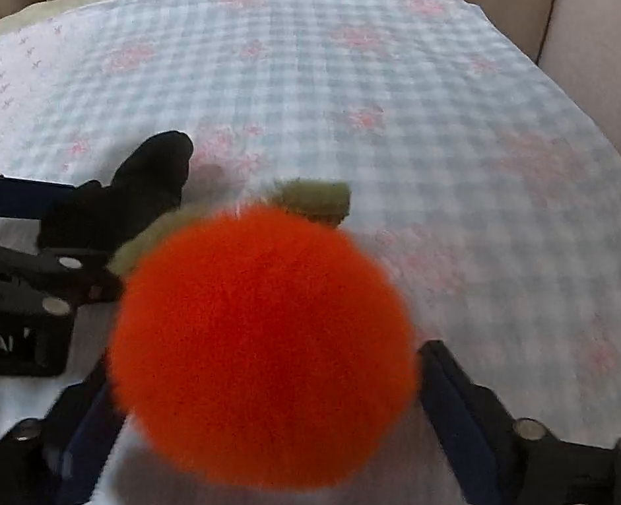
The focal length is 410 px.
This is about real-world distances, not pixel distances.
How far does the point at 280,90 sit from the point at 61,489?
241mm

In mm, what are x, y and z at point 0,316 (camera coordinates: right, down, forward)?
(-90, 20, 92)

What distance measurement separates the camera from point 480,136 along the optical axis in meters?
0.217

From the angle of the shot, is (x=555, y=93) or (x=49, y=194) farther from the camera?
(x=555, y=93)

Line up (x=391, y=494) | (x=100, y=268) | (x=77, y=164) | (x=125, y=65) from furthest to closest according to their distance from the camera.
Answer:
(x=125, y=65), (x=77, y=164), (x=100, y=268), (x=391, y=494)

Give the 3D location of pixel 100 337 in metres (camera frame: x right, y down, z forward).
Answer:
(-0.082, 0.035, 0.143)

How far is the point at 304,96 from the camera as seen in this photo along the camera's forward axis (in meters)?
0.240

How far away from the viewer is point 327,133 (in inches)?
8.65

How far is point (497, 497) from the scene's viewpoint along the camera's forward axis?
0.066 m

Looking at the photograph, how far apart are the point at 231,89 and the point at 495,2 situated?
0.400 meters

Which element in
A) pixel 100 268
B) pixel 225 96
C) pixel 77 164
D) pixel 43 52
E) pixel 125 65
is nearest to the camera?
pixel 100 268

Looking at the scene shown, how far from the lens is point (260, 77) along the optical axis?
0.835 ft

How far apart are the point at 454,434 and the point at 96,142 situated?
24.5cm

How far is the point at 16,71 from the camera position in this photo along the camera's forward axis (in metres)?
0.296

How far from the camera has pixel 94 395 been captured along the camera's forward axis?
0.082 m

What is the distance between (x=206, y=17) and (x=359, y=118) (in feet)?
0.670

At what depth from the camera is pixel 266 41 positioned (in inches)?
11.17

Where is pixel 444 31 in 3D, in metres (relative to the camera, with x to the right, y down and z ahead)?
(0.119, -0.186, 0.297)

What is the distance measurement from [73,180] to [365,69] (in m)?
0.203

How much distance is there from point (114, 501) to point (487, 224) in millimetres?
197

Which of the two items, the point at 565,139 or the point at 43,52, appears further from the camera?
the point at 43,52

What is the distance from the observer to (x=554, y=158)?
0.680 ft
